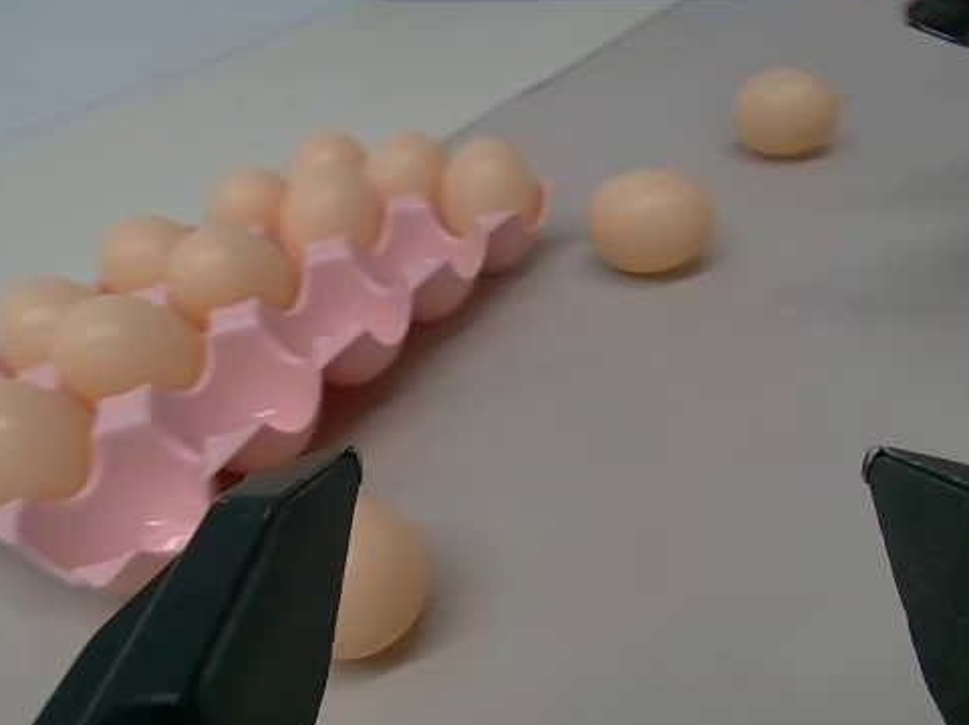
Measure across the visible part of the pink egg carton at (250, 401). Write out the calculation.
Actual span ≈ 20.9 cm
Edges: (0, 540), (531, 247)
Apparent span = √((531 − 0)² + (540 − 247)²) = 606 px
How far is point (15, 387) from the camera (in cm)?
22.7
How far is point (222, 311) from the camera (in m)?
0.260
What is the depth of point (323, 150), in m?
0.353
